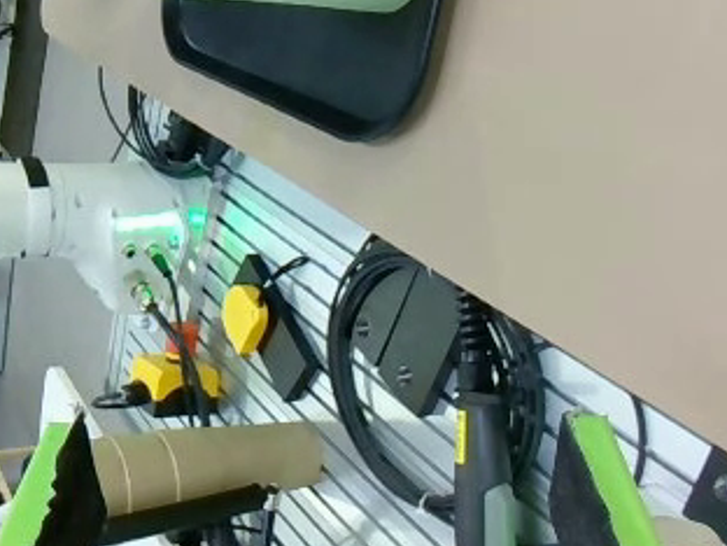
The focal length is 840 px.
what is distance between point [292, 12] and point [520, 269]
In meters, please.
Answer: 0.26
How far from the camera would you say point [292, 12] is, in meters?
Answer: 0.55
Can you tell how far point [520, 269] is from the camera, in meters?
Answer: 0.41
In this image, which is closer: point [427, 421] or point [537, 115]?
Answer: point [537, 115]
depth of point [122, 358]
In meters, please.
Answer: 1.14
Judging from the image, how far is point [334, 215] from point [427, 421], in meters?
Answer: 0.21
